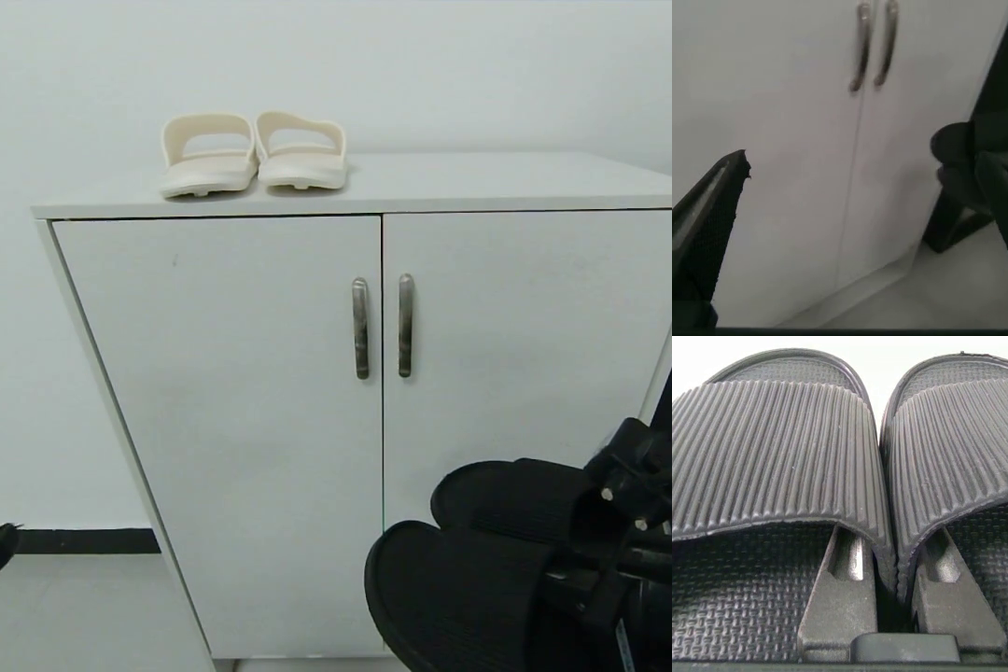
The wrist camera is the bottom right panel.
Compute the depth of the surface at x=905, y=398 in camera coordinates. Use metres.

0.127

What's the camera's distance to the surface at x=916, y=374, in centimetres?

14.0

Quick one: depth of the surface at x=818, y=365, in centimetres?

13.8

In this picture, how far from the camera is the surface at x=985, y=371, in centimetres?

13.7

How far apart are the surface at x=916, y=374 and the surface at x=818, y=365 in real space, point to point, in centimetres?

4.5

